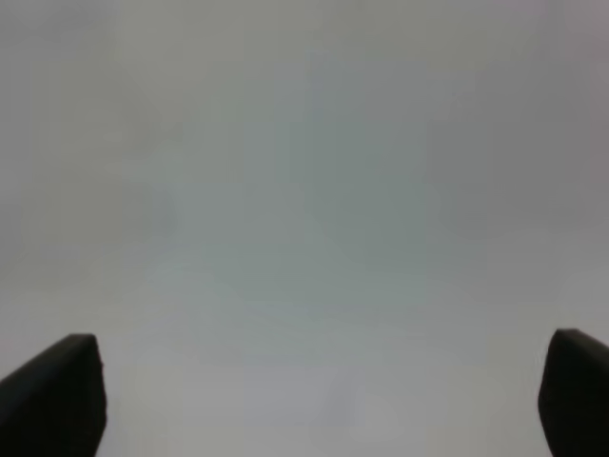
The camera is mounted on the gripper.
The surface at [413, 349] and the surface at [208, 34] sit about 16.8 centimeters from each other.
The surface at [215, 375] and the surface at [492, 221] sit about 14.4 centimeters from each other.
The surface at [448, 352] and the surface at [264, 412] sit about 8.9 centimeters from each other.
